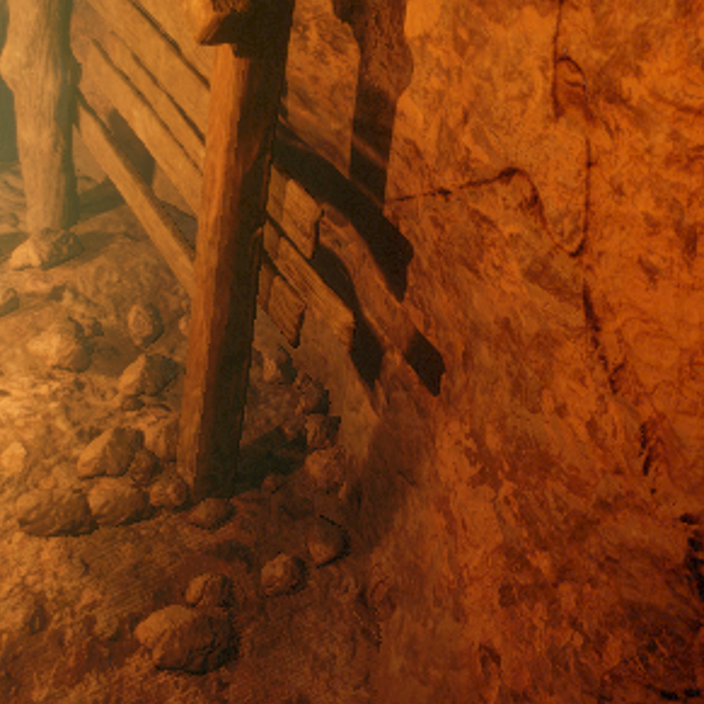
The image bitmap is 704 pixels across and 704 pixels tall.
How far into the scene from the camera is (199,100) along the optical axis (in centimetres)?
363

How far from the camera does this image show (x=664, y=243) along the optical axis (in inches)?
80.0

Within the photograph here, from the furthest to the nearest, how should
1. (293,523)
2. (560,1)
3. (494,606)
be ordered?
(293,523) → (494,606) → (560,1)

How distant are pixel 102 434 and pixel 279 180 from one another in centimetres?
192

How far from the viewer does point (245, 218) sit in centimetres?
315

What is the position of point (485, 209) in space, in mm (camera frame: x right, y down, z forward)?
(494, -530, 2754)

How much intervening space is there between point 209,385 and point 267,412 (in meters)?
1.27

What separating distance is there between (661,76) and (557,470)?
1430mm

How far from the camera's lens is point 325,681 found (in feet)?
12.6

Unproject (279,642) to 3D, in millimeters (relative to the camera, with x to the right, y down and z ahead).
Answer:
(-318, 1360, 3992)

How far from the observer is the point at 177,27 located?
11.8 ft

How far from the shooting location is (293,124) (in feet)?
12.7

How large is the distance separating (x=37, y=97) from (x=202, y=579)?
3.20m

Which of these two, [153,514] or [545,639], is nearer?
[545,639]

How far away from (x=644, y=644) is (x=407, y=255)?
1881 mm

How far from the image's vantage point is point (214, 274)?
131 inches

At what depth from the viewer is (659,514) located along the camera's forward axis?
227 centimetres

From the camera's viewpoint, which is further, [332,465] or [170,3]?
[332,465]

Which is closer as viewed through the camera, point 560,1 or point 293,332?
point 560,1

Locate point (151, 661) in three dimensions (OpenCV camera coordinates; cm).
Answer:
(-87, 136, 383)

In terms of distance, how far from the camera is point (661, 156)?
190 centimetres

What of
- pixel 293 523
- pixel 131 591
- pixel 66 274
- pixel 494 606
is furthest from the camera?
pixel 66 274

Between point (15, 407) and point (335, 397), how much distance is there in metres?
1.80
